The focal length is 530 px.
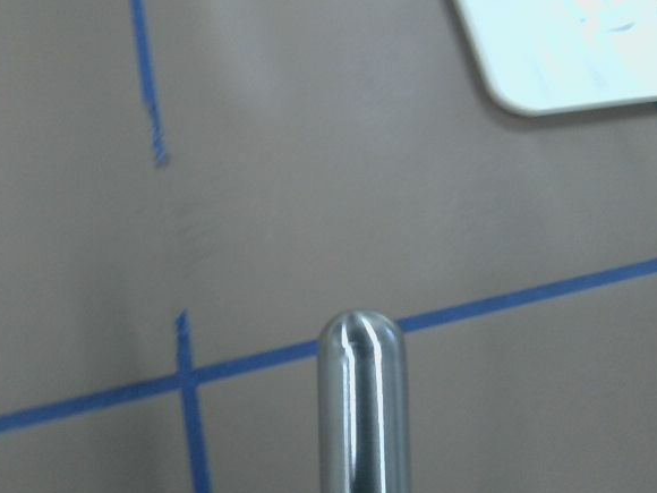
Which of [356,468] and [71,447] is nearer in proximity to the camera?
[356,468]

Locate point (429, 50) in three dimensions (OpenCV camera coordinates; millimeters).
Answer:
(82, -160, 432)

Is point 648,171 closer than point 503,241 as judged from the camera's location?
No

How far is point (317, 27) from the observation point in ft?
1.417

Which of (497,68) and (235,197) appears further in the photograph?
(497,68)

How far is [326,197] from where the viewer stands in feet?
1.217

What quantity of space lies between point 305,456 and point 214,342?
86mm

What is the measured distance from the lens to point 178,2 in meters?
0.430

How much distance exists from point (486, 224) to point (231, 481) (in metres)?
0.235

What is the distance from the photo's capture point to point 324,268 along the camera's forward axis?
349mm

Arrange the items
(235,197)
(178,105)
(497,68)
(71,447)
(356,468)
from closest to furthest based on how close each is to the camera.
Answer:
1. (356,468)
2. (71,447)
3. (235,197)
4. (178,105)
5. (497,68)

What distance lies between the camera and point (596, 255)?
14.55 inches

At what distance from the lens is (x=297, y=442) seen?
0.303 m

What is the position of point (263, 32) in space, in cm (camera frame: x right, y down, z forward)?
(-5.2, -17.2, 42.6)

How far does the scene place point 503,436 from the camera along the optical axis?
0.313m

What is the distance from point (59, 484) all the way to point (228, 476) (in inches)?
3.59

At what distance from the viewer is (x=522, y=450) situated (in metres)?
0.311

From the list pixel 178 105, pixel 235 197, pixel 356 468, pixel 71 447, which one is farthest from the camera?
pixel 178 105

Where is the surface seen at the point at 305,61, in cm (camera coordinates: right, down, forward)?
(-1.8, -14.5, 41.8)

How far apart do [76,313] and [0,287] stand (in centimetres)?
5.1

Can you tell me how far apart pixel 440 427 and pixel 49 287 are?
0.838 feet

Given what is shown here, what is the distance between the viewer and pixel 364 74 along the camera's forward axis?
417mm
